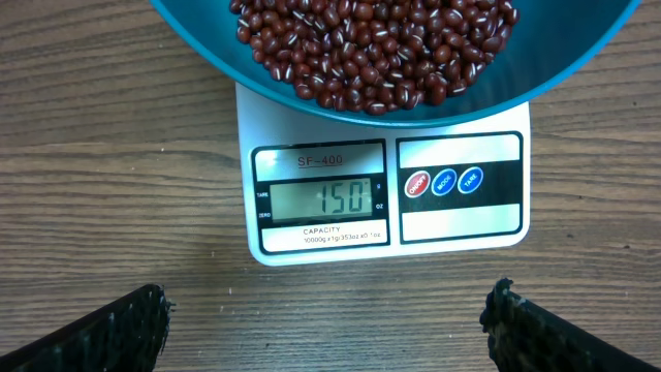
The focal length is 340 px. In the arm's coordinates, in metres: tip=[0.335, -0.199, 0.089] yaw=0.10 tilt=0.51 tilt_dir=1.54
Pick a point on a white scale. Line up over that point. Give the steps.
White scale: pixel (362, 191)
Spot straight below the gripper: (318, 259)
Error right in the picture: about 0.023 m
Error up in the picture: about 0.035 m
Picture right, in the arm's axes = (cos(yaw), sin(yaw)) = (cos(0.10), sin(0.10)) = (0.995, 0.100)
Picture up, in the arm's axes = (-sin(yaw), cos(yaw)) = (-0.100, 0.995)
Move = error right * picture right + error up * picture up = 0.023 * (0.995, 0.100) + 0.035 * (-0.100, 0.995) = (0.019, 0.037) m
Target = tip + move = (0.335, -0.199) + (0.019, 0.037) = (0.354, -0.162) m
Distance to move = sqrt(0.019^2 + 0.037^2) = 0.042 m
Already lined up (within 0.02 m)? 0.042 >= 0.02, so no
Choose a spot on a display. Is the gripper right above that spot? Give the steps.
Display: pixel (334, 199)
Spot straight below the gripper: (318, 259)
Error right in the picture: about 0.008 m
Error up in the picture: about 0.030 m
Picture right, in the arm's axes = (cos(yaw), sin(yaw)) = (cos(0.10), sin(0.10)) = (0.995, 0.100)
Picture up, in the arm's axes = (-sin(yaw), cos(yaw)) = (-0.100, 0.995)
Move = error right * picture right + error up * picture up = 0.008 * (0.995, 0.100) + 0.030 * (-0.100, 0.995) = (0.005, 0.031) m
Target = tip + move = (0.335, -0.199) + (0.005, 0.031) = (0.340, -0.168) m
Distance to move = sqrt(0.005^2 + 0.031^2) = 0.031 m
Lined up (within 0.02 m)? 0.031 >= 0.02, so no
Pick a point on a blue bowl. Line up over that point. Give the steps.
Blue bowl: pixel (565, 29)
Spot straight below the gripper: (318, 259)
Error right in the picture: about 0.081 m
Error up in the picture: about 0.088 m
Picture right, in the arm's axes = (cos(yaw), sin(yaw)) = (cos(0.10), sin(0.10)) = (0.995, 0.100)
Picture up, in the arm's axes = (-sin(yaw), cos(yaw)) = (-0.100, 0.995)
Move = error right * picture right + error up * picture up = 0.081 * (0.995, 0.100) + 0.088 * (-0.100, 0.995) = (0.072, 0.096) m
Target = tip + move = (0.335, -0.199) + (0.072, 0.096) = (0.407, -0.103) m
Distance to move = sqrt(0.072^2 + 0.096^2) = 0.120 m
Already lined up (within 0.02 m)? 0.120 >= 0.02, so no
